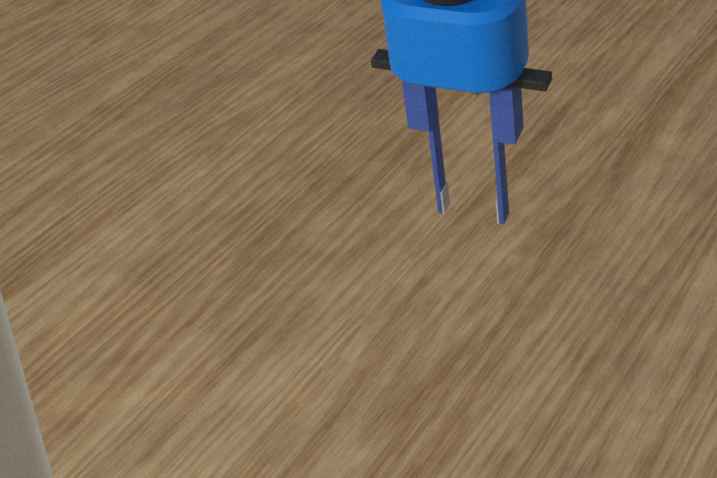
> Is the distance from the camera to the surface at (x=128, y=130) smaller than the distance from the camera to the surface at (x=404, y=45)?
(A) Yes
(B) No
(B)
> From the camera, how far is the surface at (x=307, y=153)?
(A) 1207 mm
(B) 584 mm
(A)
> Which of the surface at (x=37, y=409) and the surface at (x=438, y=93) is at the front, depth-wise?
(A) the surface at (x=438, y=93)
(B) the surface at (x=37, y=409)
(B)
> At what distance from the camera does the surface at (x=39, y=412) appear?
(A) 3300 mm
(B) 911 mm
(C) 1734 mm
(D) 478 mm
(B)
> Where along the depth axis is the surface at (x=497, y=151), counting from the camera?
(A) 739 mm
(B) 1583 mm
(A)
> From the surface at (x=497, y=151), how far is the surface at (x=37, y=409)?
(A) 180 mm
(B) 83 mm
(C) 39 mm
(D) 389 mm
(D)
